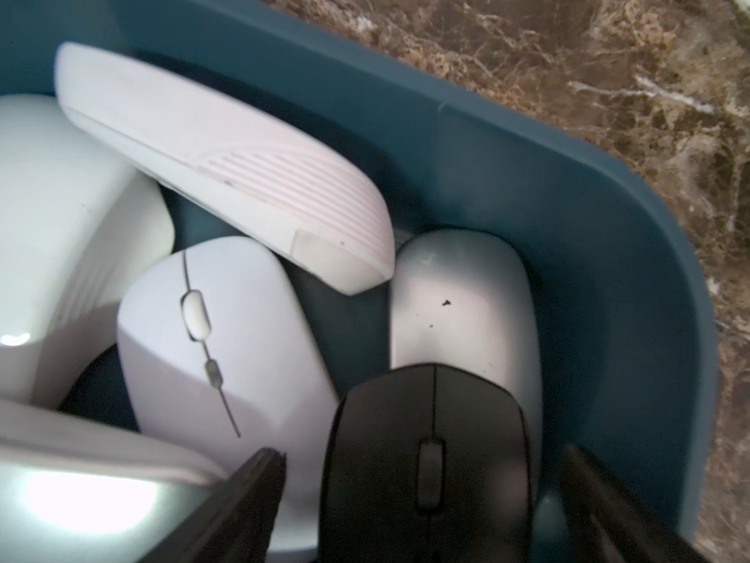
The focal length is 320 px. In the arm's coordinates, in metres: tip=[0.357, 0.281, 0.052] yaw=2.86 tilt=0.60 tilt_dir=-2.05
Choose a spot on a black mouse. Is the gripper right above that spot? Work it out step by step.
Black mouse: at (425, 498)
Going straight down, the gripper lands at: (419, 467)
Error right in the picture ~ 0.000 m
Error up in the picture ~ 0.000 m
Picture right, in the arm's axes = (cos(yaw), sin(yaw)) = (cos(2.86), sin(2.86)) = (-0.961, 0.278)
Picture up, in the arm's axes = (-sin(yaw), cos(yaw)) = (-0.278, -0.961)
Move = error right * picture right + error up * picture up = 0.000 * (-0.961, 0.278) + 0.000 * (-0.278, -0.961) = (0.000, 0.000) m
Target = tip + move = (0.357, 0.281) + (0.000, 0.000) = (0.357, 0.281) m
Length of the move = sqrt(0.000**2 + 0.000**2) = 0.000 m
Lined up (within 0.02 m)? 0.000 < 0.02, so yes
